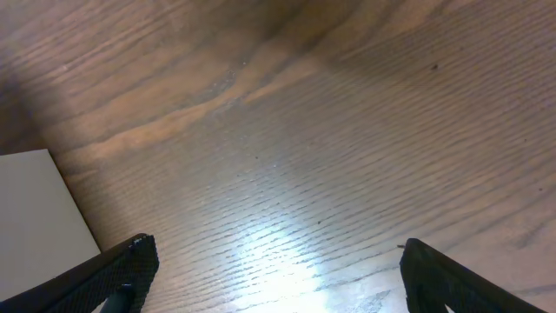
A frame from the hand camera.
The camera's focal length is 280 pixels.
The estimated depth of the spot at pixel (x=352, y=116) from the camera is 20.6 cm.
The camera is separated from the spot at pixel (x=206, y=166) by 22.4 cm.
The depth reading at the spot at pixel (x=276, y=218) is 22.4 cm.
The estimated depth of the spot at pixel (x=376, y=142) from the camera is 20.6 cm.
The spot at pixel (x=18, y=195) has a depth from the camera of 20.0 cm.
